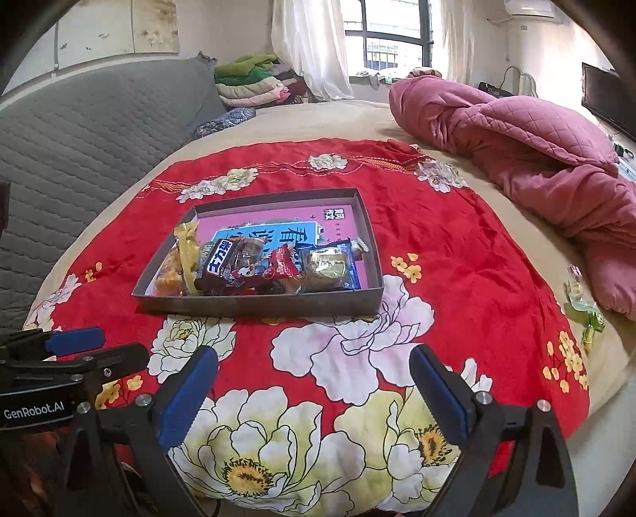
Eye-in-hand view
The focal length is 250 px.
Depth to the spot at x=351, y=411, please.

17.0 cm

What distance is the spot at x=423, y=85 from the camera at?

55.1 cm

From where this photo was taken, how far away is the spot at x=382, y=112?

108.0 cm

